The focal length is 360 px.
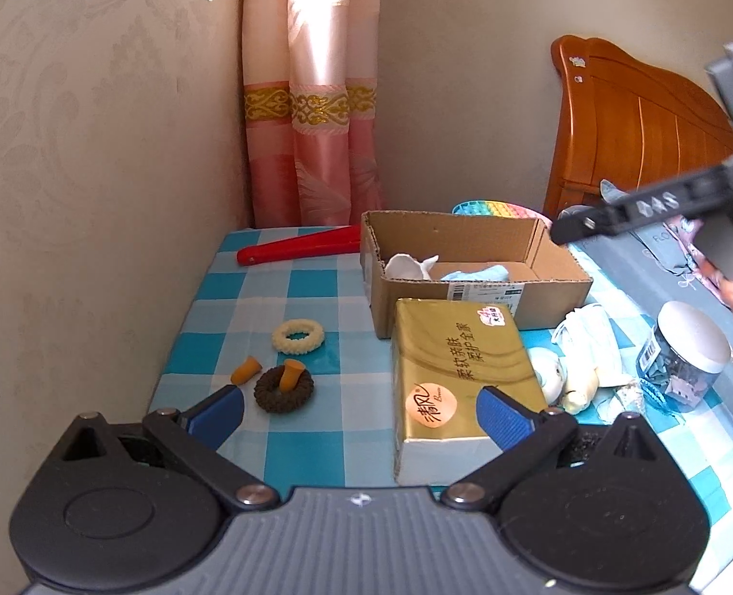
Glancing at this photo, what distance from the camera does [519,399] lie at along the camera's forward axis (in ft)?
0.658

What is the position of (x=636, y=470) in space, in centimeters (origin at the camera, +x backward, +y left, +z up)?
(-5.4, -5.9, -3.7)

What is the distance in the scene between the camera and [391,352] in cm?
31.6

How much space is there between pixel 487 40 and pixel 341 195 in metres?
0.863

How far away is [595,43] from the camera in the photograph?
82.5 centimetres

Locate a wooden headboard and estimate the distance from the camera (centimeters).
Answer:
(639, 134), 92.9 centimeters

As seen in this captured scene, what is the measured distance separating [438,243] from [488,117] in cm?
90.2

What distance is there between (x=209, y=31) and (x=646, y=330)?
676 mm

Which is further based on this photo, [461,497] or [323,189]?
[323,189]

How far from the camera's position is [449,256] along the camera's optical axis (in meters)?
0.433

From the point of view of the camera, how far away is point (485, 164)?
115.9 cm

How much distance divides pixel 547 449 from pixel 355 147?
0.634 metres

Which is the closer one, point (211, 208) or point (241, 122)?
point (211, 208)

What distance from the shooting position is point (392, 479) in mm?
218

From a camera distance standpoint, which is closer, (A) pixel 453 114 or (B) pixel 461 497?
(B) pixel 461 497

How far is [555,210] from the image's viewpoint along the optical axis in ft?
3.566

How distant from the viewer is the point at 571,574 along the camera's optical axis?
0.034m

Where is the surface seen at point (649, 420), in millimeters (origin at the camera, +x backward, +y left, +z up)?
(-242, -263, -112)
